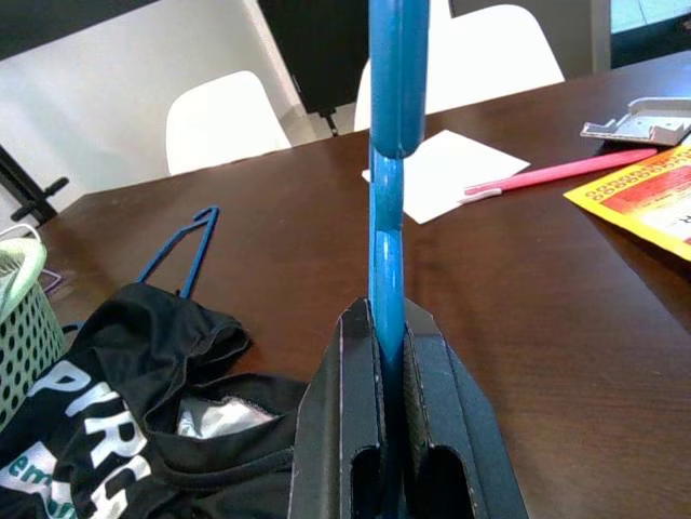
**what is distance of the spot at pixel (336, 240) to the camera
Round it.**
around 15 in

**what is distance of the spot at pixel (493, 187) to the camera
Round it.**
around 14 in

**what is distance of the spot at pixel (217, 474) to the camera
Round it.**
around 8 in

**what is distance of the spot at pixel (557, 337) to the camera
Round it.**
around 9 in

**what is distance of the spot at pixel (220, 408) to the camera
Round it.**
around 10 in

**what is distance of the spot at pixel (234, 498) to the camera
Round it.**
around 8 in

